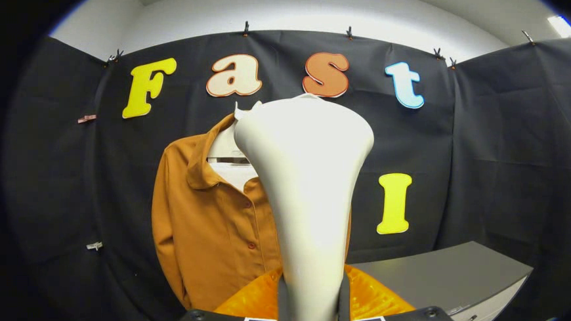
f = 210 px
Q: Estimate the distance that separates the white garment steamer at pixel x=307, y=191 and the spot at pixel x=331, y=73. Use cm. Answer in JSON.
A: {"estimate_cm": 86.3}
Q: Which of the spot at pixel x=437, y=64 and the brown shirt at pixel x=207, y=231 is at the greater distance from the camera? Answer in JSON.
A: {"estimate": "spot at pixel x=437, y=64"}
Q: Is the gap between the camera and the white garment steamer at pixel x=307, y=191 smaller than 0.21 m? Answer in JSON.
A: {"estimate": true}
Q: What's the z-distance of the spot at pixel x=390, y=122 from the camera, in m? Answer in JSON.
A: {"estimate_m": 0.832}
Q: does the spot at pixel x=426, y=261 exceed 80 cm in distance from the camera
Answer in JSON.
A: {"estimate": false}
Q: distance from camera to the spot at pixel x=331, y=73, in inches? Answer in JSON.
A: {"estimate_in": 32.5}
